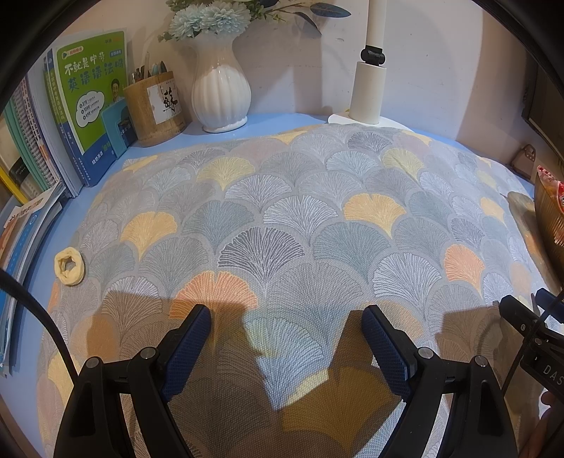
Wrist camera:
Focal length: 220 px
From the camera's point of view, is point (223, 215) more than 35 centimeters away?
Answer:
No.
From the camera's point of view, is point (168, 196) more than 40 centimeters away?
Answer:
No.
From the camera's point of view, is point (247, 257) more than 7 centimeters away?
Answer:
Yes.
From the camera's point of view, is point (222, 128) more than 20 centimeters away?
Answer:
Yes.
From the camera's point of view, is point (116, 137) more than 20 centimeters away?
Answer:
Yes.
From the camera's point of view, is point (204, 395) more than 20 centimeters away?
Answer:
No.
